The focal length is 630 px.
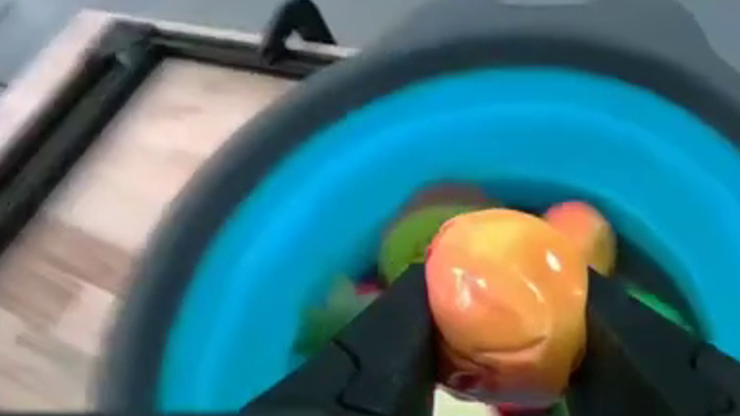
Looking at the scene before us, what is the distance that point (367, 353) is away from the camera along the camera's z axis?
72mm

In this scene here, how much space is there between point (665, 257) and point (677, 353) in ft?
0.47

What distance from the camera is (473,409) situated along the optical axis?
188 millimetres

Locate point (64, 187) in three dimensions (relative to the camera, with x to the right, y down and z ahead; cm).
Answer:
(-26.9, -1.9, 58.8)

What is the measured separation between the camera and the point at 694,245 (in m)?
0.19

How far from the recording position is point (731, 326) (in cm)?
17.2

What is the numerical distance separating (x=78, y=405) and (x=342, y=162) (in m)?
0.33

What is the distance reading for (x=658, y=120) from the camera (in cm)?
18.7

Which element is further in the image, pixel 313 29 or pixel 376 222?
pixel 313 29

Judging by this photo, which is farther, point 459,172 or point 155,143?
point 155,143

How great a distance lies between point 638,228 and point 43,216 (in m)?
0.53

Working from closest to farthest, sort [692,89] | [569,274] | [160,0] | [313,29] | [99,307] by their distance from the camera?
[569,274], [692,89], [99,307], [313,29], [160,0]

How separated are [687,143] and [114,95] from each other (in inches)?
22.10

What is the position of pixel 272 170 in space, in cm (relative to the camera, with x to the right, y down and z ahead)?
(-3.3, -1.3, 22.2)

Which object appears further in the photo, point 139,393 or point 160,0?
point 160,0

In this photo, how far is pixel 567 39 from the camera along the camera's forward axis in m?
0.20

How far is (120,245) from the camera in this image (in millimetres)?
525

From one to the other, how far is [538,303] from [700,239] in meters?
0.13

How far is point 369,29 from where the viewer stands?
6.384 ft

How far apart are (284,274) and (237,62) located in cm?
41.0

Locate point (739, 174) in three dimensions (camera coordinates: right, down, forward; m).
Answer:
(0.106, -0.009, 0.168)

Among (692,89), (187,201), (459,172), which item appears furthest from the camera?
(459,172)

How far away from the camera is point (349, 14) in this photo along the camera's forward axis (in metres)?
2.02
